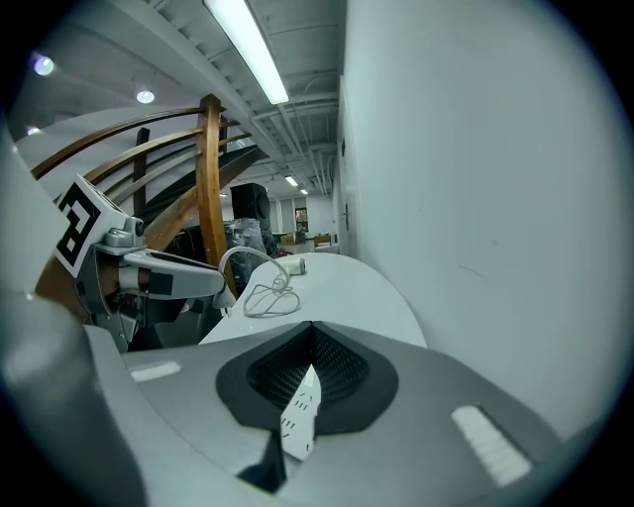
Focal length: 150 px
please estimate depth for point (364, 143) Around 65.8 centimetres.
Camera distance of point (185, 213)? Estimated at 96.1 centimetres.
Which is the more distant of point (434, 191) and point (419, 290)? Point (419, 290) lies farther out.
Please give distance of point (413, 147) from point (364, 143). Somewhere around 49.8 centimetres.
